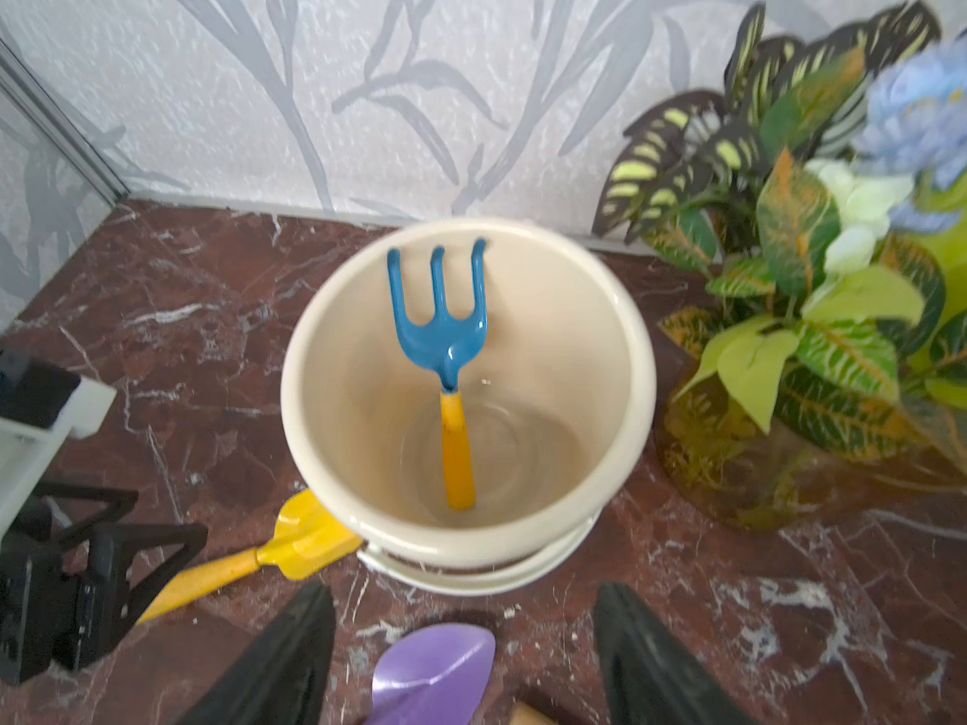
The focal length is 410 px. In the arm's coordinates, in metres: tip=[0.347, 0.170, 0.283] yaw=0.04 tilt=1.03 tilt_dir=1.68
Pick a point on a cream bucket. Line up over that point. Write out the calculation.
Cream bucket: pixel (585, 351)
Spot straight below the gripper: (501, 629)
Gap right in the picture ~ 0.070 m
Gap up in the picture ~ 0.157 m
Picture right, in the arm's axes = (cos(yaw), sin(yaw)) = (cos(0.04), sin(0.04)) = (0.999, 0.040)
Picture up, in the arm's axes = (-sin(yaw), cos(yaw)) = (-0.040, 0.999)
Move = gap right * picture right + gap up * picture up = 0.070 * (0.999, 0.040) + 0.157 * (-0.040, 0.999) = (0.064, 0.160) m
Goal = tip + move = (0.347, 0.170) + (0.064, 0.160) = (0.411, 0.330) m
Distance to move = sqrt(0.064**2 + 0.160**2) = 0.172 m
Already lined up (within 0.02 m)? 0.172 >= 0.02, so no
